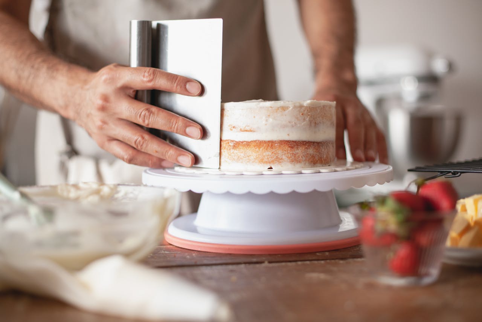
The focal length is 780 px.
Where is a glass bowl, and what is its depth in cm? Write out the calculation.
Position in the image: (403, 244)
Opposite edges: (359, 235), (443, 251)
Apparent span = √((443 - 359)² + (251 - 235)²) = 86 px
Real span ≈ 7.9 cm
Distance from the camera = focal length · real span / apparent span = 780 · 7.9 / 86 = 71.7 cm
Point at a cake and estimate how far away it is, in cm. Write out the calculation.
Position in the image: (276, 134)
Opposite edges: (220, 137), (334, 132)
Apparent span = √((334 - 220)² + (137 - 132)²) = 114 px
Real span ≈ 14.0 cm
Distance from the camera = focal length · real span / apparent span = 780 · 14.0 / 114 = 95.8 cm
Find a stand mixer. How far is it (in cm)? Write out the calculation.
Position in the image: (408, 105)
Opposite edges: (388, 46), (428, 163)
Apparent span = √((428 - 388)² + (163 - 46)²) = 124 px
Real span ≈ 32.1 cm
Distance from the camera = focal length · real span / apparent span = 780 · 32.1 / 124 = 201.9 cm
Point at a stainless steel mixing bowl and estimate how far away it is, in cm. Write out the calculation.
Position in the image: (420, 134)
Opposite edges: (386, 137), (460, 130)
Apparent span = √((460 - 386)² + (137 - 130)²) = 74 px
Real span ≈ 18.7 cm
Distance from the camera = focal length · real span / apparent span = 780 · 18.7 / 74 = 197.1 cm
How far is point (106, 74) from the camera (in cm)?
99.1
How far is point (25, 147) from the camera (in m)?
1.937
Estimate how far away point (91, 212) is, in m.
0.707
